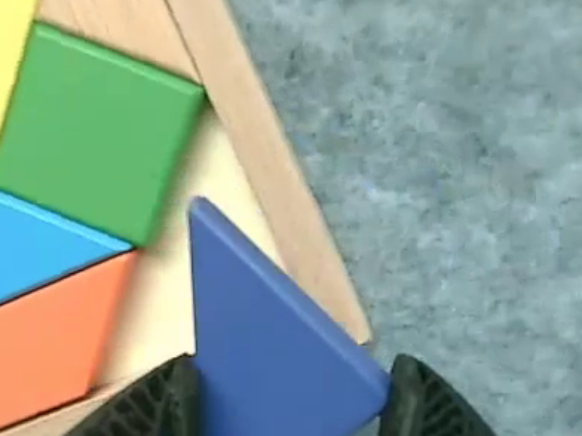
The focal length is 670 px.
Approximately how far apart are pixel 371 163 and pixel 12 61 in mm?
78

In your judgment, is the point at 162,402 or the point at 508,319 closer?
the point at 162,402

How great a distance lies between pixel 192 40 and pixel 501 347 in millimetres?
93

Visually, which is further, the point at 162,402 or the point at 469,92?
the point at 469,92

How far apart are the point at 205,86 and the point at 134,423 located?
6.9cm

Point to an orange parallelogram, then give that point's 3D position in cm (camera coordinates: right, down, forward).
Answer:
(15, 356), at (-6.3, 3.2, 15.1)

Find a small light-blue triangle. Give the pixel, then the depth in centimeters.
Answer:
(15, 252), 14.5 centimeters

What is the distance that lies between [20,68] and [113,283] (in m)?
0.049

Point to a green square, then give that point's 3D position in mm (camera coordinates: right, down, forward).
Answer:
(95, 134), at (-41, -17, 139)

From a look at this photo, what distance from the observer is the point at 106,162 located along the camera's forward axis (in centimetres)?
14.0

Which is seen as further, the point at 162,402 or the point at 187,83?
the point at 187,83

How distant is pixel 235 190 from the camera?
0.471 feet

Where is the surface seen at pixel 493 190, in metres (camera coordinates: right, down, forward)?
(0.042, -0.006, 0.142)

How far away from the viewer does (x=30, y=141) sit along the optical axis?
0.462 ft

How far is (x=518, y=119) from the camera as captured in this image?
5.49 inches

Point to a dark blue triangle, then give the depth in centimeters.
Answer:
(273, 362), 11.7 centimeters

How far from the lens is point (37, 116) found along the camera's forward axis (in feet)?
0.459

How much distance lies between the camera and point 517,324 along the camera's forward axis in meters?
0.147

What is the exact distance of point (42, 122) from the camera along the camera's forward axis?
0.459 ft

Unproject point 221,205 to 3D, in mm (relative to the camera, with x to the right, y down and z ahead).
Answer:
(-15, -3, 145)

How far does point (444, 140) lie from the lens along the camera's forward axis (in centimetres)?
14.1
